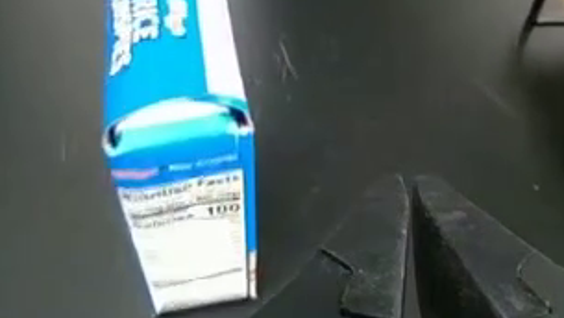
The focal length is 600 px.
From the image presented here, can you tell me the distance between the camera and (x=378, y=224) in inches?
3.28

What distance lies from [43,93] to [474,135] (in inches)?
8.90

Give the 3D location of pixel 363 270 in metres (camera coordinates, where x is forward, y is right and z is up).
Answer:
(0.070, 0.010, -0.013)

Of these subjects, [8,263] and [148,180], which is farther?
[8,263]

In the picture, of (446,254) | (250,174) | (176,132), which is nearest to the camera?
(446,254)

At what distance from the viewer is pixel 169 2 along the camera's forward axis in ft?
0.592

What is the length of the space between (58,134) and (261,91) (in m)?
0.102

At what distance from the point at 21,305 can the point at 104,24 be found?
0.533 ft

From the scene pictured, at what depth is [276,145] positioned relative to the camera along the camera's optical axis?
0.307 meters

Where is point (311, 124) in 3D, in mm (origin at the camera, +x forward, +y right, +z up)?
(315, 16, 18)

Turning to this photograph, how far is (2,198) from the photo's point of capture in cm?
29.3

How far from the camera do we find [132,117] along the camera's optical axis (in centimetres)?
16.1

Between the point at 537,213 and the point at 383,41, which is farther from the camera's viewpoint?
the point at 383,41

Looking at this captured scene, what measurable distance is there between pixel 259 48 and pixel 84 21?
10.1cm

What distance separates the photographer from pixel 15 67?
33.6 cm

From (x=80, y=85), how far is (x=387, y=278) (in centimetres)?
29.0

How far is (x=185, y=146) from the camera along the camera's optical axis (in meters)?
0.166

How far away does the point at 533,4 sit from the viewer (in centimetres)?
34.9

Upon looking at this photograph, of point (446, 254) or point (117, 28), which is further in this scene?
point (117, 28)

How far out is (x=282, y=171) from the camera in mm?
299

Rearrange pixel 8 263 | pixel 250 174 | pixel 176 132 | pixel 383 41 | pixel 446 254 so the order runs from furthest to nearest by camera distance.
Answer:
1. pixel 383 41
2. pixel 8 263
3. pixel 250 174
4. pixel 176 132
5. pixel 446 254

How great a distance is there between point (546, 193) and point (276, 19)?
18.2 cm

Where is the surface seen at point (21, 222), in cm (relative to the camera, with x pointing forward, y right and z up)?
(28.6, -11.4, -2.7)
